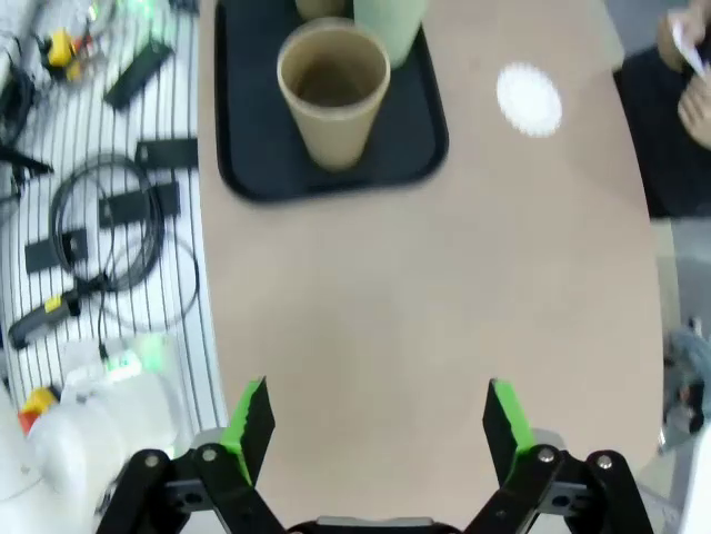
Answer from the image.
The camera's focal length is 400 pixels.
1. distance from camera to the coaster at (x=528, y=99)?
I'd say 45.2 cm.
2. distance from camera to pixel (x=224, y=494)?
Somewhere near 8.1 cm.
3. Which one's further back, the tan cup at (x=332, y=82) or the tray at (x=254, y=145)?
The tray sits farther back.
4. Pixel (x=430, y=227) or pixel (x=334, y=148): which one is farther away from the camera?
It would be pixel (x=430, y=227).
